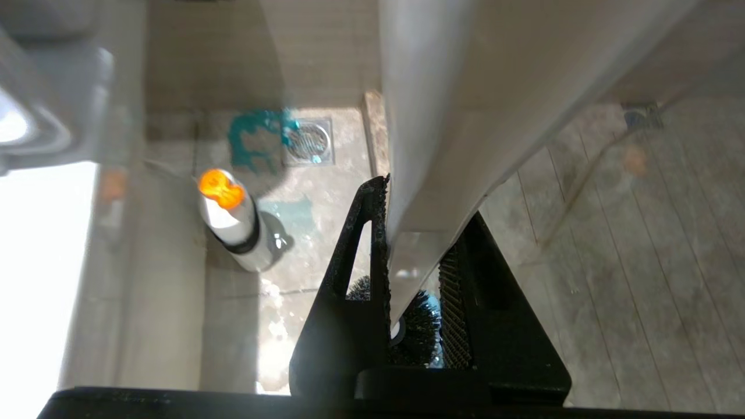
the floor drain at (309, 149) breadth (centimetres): 8.5
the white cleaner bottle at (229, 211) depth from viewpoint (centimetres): 42.1
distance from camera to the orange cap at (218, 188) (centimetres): 40.4
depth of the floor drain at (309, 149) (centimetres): 73.3
